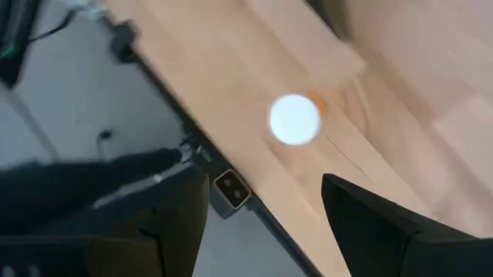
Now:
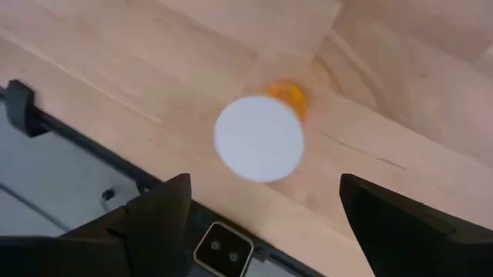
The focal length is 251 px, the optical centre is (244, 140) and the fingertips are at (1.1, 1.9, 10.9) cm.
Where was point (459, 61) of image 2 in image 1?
[417, 123]
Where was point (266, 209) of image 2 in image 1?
[267, 174]
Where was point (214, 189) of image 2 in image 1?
[238, 147]
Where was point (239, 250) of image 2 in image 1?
[241, 191]
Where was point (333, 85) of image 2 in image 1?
[344, 108]
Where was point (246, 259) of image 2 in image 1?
[243, 200]
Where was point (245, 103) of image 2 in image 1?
[297, 97]
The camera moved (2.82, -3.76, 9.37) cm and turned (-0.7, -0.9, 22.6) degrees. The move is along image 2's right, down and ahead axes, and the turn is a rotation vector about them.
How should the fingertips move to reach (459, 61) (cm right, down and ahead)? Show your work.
In image 1: (417, 123)
Lens distortion: small
Corrected for the turn = (417, 123) rotated by (0.7, 0.9, -22.6) degrees = (402, 53)
Shift in x = 402 − 459 = -57 px
Pixels from centre = 402 − 244 = 158 px
Depth = (focal length × move right − pixels from centre × move ahead) / shift = (251 × 2.82 − 158 × 9.37) / (-57) = (707.82 − 1480.46) / (-57) = -772.64 / (-57) = 13.6 cm
Right of the camera ≈ 11.9 cm
Down from the camera ≈ -4.4 cm
Offset = (right, down, depth) − fingertips = (11.9, -4.4, 13.6) − (1.1, 1.9, 10.9) = (10.8, -6.3, 2.7) cm
If I closed now, would that point be between the fingertips? no
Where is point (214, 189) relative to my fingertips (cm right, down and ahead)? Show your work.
In image 1: (238, 147)
Lens distortion: small
Corrected for the turn = (238, 147) rotated by (0.7, 0.9, -22.6) degrees = (244, 145)
Shift in y = 145 − 189 = -44 px
Pixels from centre = 145 − 140 = 5 px
Depth = (focal length × move down − pixels from centre × move ahead) / shift = (251 × (-3.76) − 5 × 9.37) / (-44) = (-943.76 − 46.85) / (-44) = -990.61 / (-44) = 22.5 cm
Right of the camera = (x − centre x) × depth / focal length = (214 − 244) × 22.5 / 251 = -2.7 cm
Down from the camera = (y − centre y) × depth / focal length = (189 − 140) × 22.5 / 251 = 4.4 cm
Offset = (right, down, depth) − fingertips = (-2.7, 4.4, 22.5) − (1.1, 1.9, 10.9) = (-3.8, 2.5, 11.6) cm
If I closed now, would that point be between the fingertips? no
